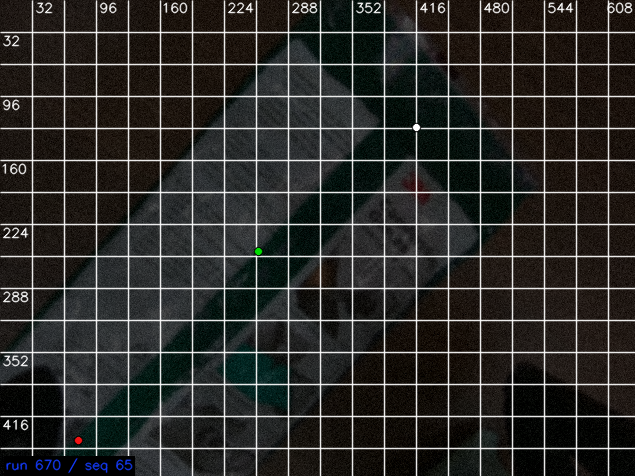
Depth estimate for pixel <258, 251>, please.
roughly 19.0 cm
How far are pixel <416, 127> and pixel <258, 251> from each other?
roughly 9.3 cm
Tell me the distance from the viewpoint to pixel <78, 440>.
roughly 19.4 cm
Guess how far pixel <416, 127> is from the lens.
roughly 20.3 cm
